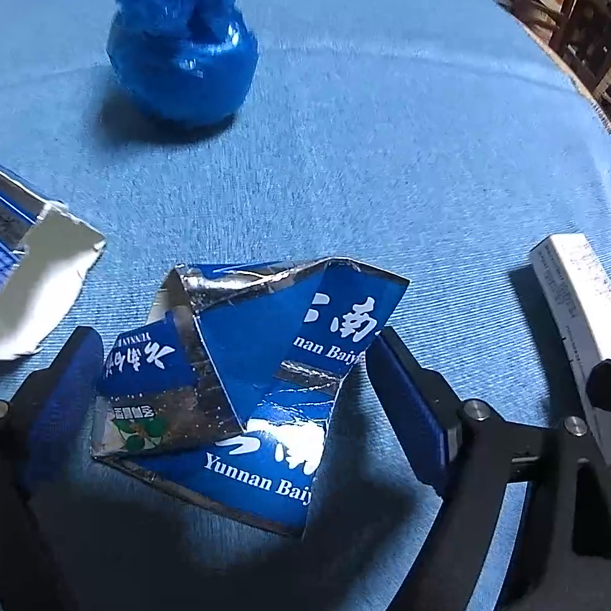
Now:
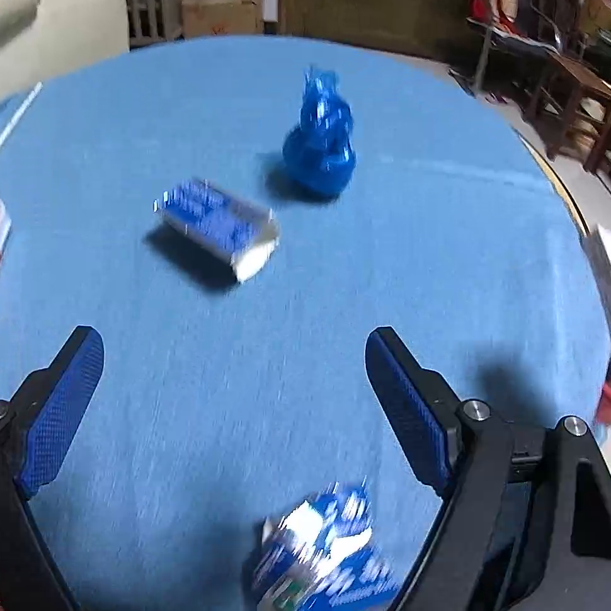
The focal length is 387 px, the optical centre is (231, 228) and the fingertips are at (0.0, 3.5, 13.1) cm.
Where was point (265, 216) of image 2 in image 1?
[29, 218]
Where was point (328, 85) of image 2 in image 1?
out of view
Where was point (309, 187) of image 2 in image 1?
[161, 113]
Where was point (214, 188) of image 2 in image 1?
out of view
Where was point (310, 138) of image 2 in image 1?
[141, 13]
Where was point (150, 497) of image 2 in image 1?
out of view
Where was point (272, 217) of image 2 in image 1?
[52, 211]
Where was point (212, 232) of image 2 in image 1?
out of view
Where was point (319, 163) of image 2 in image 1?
[173, 58]
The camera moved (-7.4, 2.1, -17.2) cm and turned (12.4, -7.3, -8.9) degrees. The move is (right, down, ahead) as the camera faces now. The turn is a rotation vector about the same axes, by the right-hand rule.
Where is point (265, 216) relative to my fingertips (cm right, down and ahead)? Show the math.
Match in image 1: (29, 218)
Lens distortion: noticeable, but triangulation still works here
Corrected for the turn = (29, 218) rotated by (-12.4, 7.3, 8.9) degrees = (84, 274)
Shift in x = 84 − 265 = -181 px
Pixels from centre = 84 − 231 = -147 px
Depth = (focal length × move right − pixels from centre × move ahead) / shift = (387 × (-7.4) − (-147) × (-17.2)) / (-181) = (-2863.8 − 2528.4) / (-181) = -5392.2 / (-181) = 29.8 cm
Right of the camera = (x − centre x) × depth / focal length = (265 − 231) × 29.8 / 387 = 2.6 cm
Down from the camera = (y − centre y) × depth / focal length = (216 − 228) × 29.8 / 387 = -0.9 cm
Offset = (right, down, depth) − fingertips = (2.6, -0.9, 29.8) − (0.0, 3.5, 13.1) = (2.6, -4.4, 16.7) cm
Between the fingers? no
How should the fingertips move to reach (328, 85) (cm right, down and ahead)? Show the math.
Match in image 1: out of view, so can't triangulate
Depth by eye ≈ 32.4 cm
Right of the camera ≈ 8.7 cm
Down from the camera ≈ -12.9 cm
Offset = (right, down, depth) − fingertips = (8.7, -12.9, 32.4) − (0.0, 3.5, 13.1) = (8.7, -16.4, 19.3) cm
Between the fingers? no
